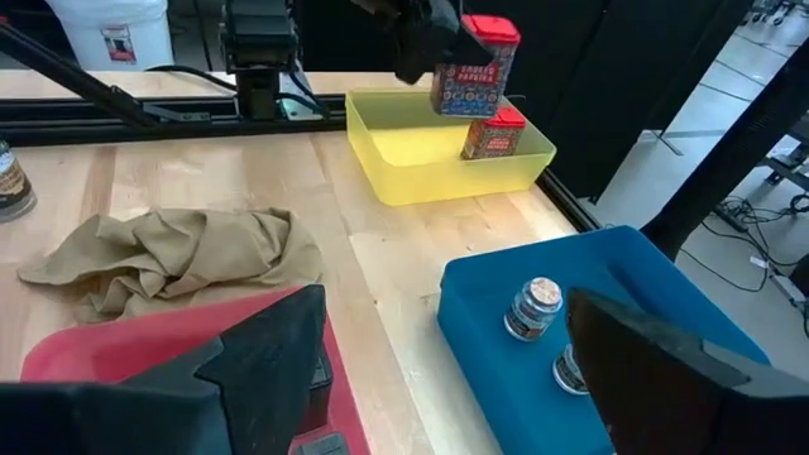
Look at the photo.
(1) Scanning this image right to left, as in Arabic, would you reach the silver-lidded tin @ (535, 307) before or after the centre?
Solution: Before.
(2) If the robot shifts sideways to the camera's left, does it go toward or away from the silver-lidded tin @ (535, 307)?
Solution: Away from.
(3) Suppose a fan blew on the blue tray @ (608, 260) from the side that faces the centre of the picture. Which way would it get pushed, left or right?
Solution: Right.
